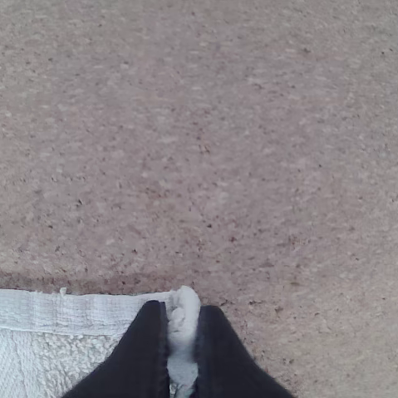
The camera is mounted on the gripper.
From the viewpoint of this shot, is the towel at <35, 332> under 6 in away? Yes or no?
yes
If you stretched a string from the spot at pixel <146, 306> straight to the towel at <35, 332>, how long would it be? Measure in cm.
3.1 cm
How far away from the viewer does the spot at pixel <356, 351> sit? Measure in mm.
106 mm
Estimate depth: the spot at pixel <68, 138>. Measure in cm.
10.1 cm
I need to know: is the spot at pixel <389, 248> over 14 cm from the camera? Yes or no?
no
